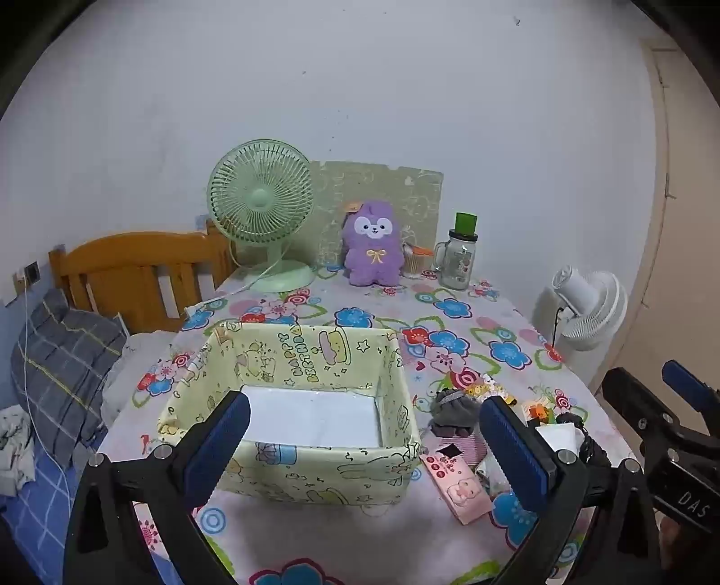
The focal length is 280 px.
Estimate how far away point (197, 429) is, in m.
0.076
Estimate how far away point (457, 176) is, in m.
0.668
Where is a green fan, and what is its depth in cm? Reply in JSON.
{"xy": [258, 187], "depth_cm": 44.3}
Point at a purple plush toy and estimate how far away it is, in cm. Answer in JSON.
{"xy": [371, 234], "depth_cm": 63.1}
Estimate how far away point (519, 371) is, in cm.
39.3
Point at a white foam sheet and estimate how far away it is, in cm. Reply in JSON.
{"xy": [283, 415], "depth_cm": 29.1}
